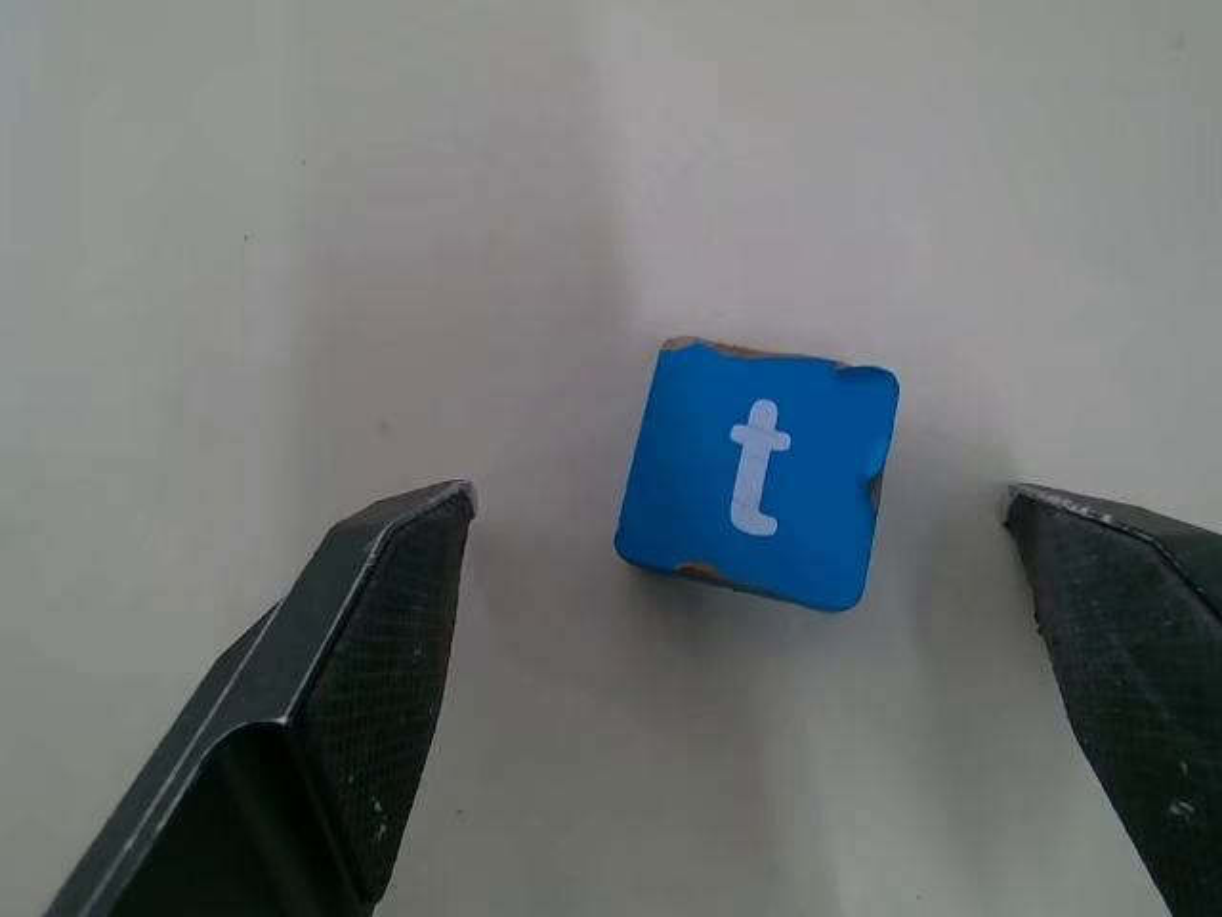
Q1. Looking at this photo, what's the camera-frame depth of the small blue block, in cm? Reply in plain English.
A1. I'd say 9.1 cm.

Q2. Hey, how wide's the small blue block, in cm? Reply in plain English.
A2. Best guess: 2.9 cm.

